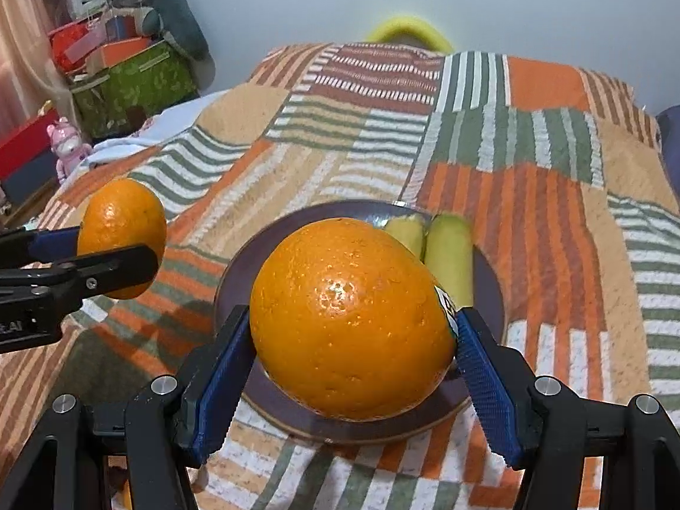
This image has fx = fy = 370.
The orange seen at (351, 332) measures 5 centimetres across.
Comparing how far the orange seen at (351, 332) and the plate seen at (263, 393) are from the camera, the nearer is the orange.
